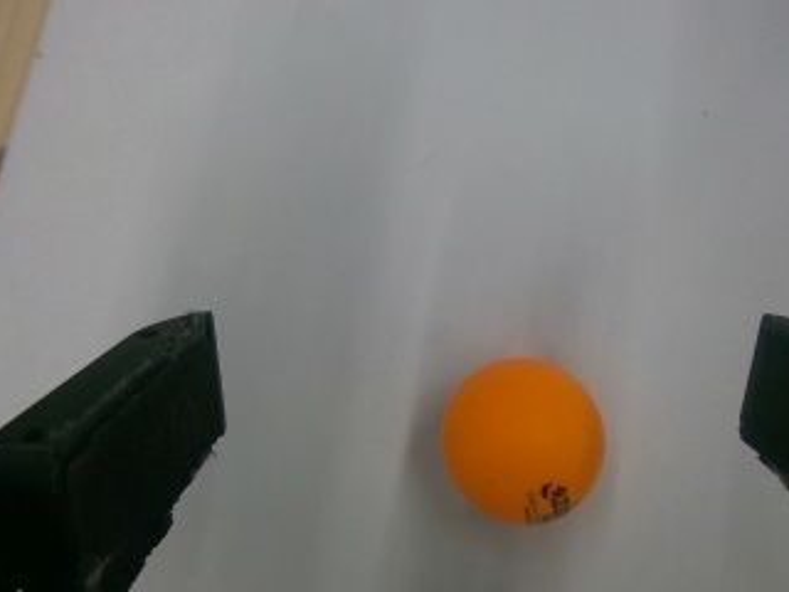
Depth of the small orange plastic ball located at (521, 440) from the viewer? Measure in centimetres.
Around 11.9 cm.

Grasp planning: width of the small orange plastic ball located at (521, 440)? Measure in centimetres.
About 3.8 cm, judging by the image.

